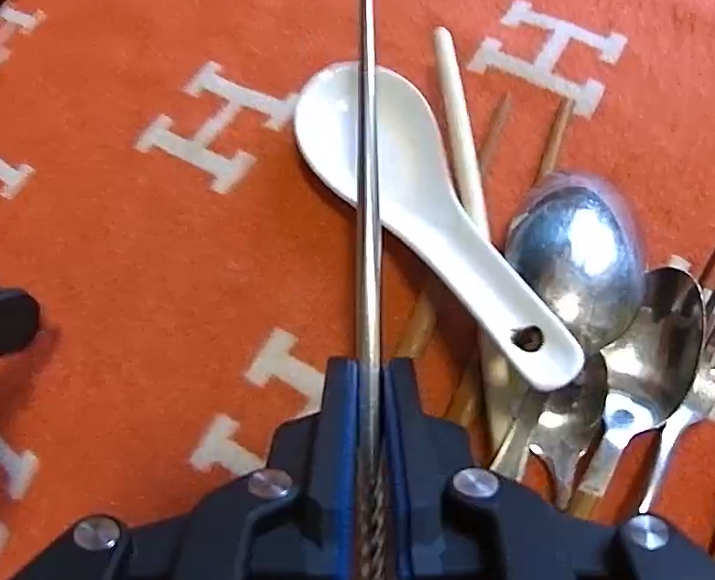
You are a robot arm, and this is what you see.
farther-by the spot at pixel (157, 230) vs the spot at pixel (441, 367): 30mm
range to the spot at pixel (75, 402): 157mm
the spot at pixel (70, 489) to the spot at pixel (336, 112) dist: 143mm
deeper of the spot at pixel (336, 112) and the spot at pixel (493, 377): the spot at pixel (336, 112)
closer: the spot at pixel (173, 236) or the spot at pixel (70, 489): the spot at pixel (70, 489)
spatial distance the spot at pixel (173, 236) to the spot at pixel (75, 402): 62mm
